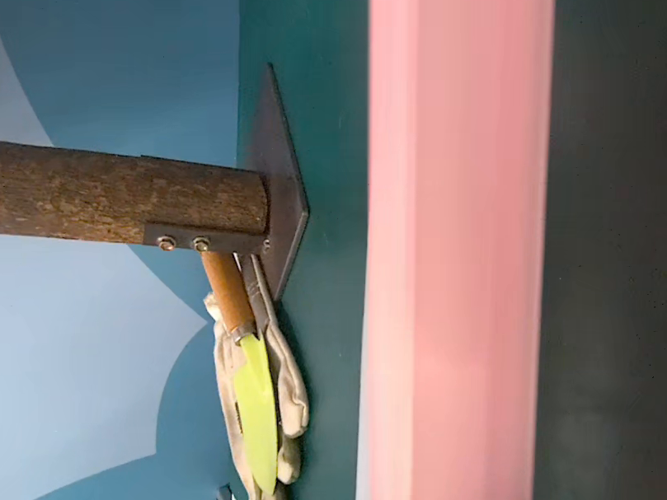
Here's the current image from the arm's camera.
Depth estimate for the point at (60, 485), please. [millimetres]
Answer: 554 mm
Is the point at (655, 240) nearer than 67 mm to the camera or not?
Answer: no
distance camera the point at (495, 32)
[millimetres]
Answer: 53 mm
